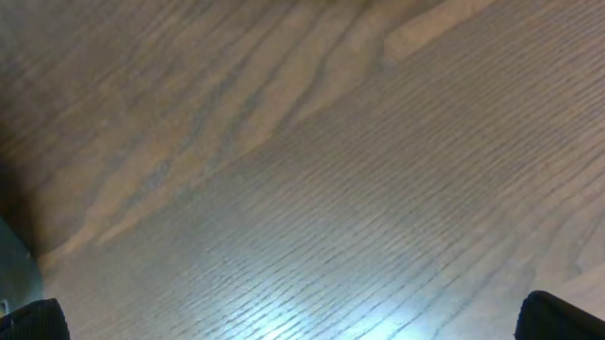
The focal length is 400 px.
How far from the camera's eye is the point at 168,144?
10.16 inches

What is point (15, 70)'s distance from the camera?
258mm

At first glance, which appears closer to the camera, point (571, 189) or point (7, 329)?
point (7, 329)

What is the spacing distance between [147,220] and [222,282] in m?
0.065

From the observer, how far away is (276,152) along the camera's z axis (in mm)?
256

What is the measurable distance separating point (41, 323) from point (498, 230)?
0.819 feet

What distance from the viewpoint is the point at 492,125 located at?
24.9 centimetres

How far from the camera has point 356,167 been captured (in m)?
0.255

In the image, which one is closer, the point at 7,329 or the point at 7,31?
the point at 7,329

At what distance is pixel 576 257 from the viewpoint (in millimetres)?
254

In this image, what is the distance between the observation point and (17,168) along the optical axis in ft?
0.864

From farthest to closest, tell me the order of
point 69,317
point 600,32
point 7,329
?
point 69,317, point 600,32, point 7,329

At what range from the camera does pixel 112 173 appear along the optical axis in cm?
26.1

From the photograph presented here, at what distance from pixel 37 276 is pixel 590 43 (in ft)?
1.255

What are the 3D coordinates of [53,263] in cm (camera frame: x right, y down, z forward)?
(-17.0, 6.4, 26.8)

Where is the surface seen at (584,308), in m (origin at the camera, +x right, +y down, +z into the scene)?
(0.185, 0.091, 0.256)

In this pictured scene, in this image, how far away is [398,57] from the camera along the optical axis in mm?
248

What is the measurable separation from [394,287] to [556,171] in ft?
0.414

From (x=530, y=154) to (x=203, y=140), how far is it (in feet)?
0.682

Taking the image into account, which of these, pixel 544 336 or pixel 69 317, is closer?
pixel 544 336

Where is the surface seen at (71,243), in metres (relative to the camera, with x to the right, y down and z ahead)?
(-0.156, 0.050, 0.266)

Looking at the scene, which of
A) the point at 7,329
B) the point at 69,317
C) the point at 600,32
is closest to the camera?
the point at 7,329

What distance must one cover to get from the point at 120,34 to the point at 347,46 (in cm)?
14.4
